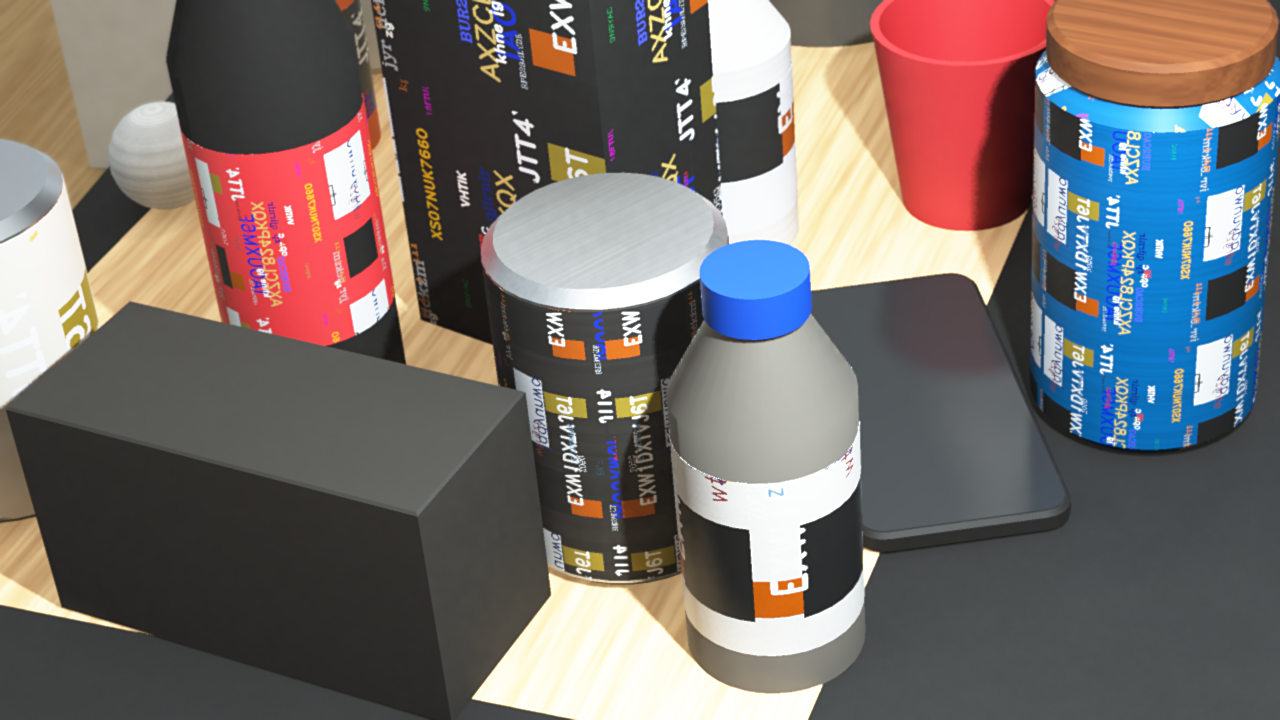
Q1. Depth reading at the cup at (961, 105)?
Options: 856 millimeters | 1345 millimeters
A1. 856 millimeters

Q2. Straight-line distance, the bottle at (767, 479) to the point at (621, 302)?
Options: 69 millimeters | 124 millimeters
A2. 69 millimeters

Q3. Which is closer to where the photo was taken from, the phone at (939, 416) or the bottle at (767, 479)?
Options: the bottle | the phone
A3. the bottle

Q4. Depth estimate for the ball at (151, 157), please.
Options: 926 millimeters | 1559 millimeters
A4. 926 millimeters

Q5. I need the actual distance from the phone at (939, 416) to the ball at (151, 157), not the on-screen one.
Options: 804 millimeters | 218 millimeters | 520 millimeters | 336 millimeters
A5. 336 millimeters

